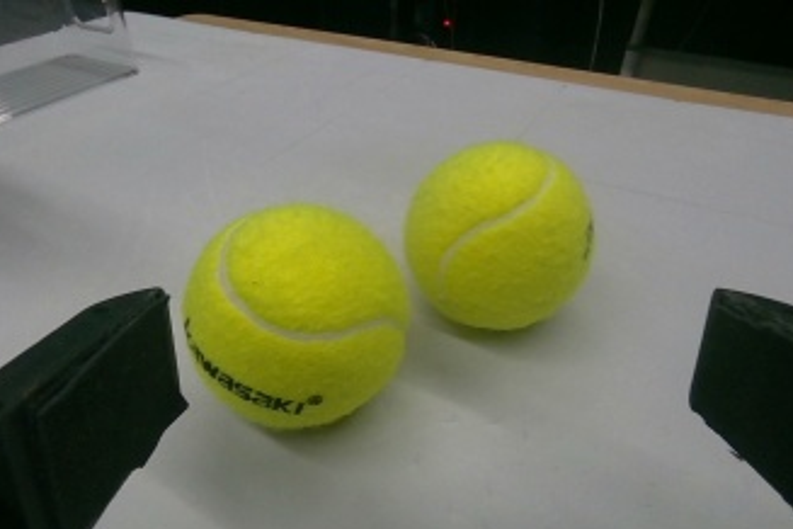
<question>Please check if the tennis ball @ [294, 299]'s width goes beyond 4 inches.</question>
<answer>No</answer>
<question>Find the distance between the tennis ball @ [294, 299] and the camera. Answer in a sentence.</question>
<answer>The depth of the tennis ball @ [294, 299] is 5.1 inches.</answer>
